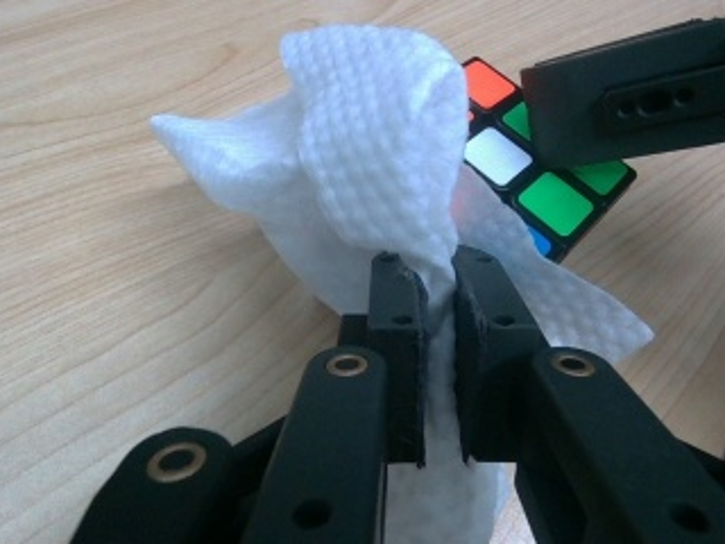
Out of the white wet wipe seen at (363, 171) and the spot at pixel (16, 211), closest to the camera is the white wet wipe seen at (363, 171).
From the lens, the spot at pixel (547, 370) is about 0.06 meters away.
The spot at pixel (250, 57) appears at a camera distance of 0.21 meters.
